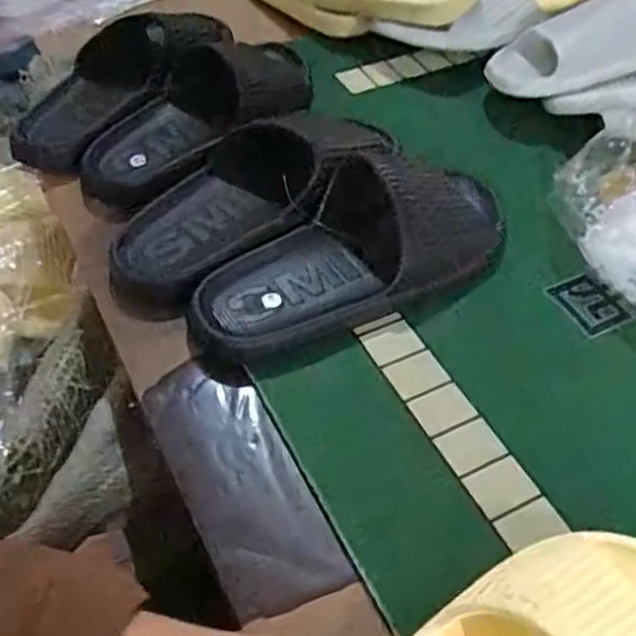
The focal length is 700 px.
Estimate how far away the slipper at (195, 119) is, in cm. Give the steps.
Opposite edges: (80, 183), (295, 51)
Real span across the view ≈ 23.1 cm
Apparent span = sqrt((295 - 80)^2 + (183 - 51)^2) = 252 px
Distance = focal length * real span / apparent span = 700 * 23.1 / 252 = 64.2 cm
